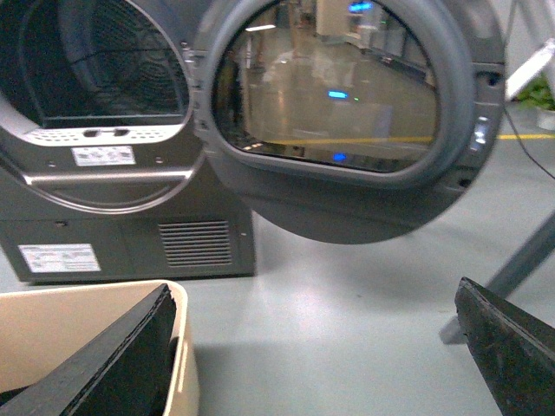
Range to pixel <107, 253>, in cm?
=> 83.3 cm, roughly.
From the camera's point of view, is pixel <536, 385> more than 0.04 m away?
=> Yes
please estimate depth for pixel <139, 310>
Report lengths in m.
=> Depth: 0.085 m.
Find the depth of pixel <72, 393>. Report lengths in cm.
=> 6.1 cm from the camera.
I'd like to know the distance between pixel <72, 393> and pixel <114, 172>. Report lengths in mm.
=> I get 768 mm.
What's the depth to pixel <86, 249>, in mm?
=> I'd say 825 mm.
